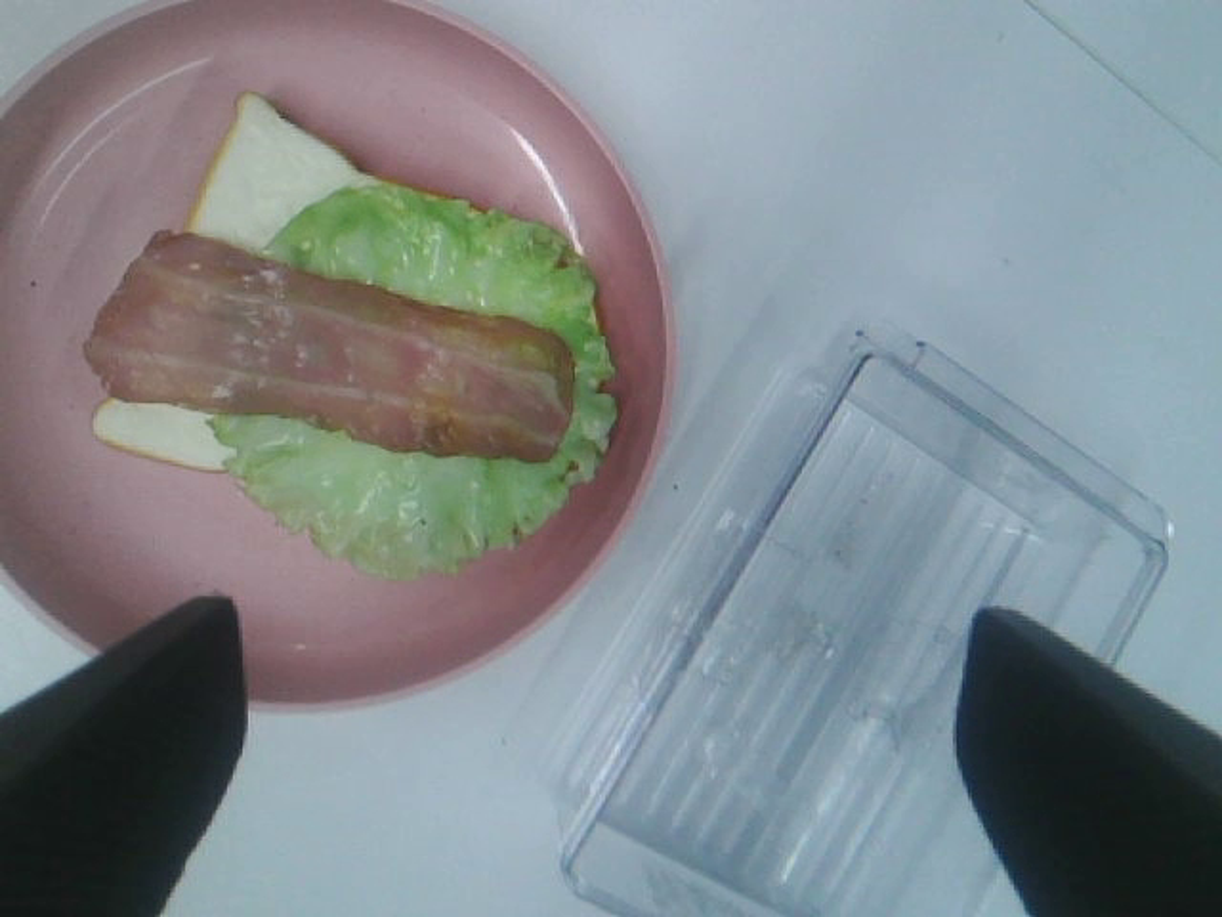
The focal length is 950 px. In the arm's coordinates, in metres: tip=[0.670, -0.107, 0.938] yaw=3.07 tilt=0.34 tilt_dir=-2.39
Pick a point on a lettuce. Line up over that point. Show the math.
Lettuce: at (401, 514)
Going straight down, the gripper lands at: (465, 465)
Gap right in the image ≈ -0.018 m
Gap up in the image ≈ -0.014 m
Image right, in the arm's axes = (cos(yaw), sin(yaw)) = (cos(3.07), sin(3.07)) = (-0.997, 0.072)
Image up, in the arm's axes = (-sin(yaw), cos(yaw)) = (-0.072, -0.997)
Move = gap right * image right + gap up * image up = -0.018 * (-0.997, 0.072) + (-0.014) * (-0.072, -0.997) = (0.019, 0.013) m
Target = tip + move = (0.670, -0.107) + (0.019, 0.013) = (0.689, -0.094) m
Length of the move = sqrt(0.019^2 + 0.013^2) = 0.023 m
Lined up already (within 0.02 m)? 0.023 >= 0.02, so no
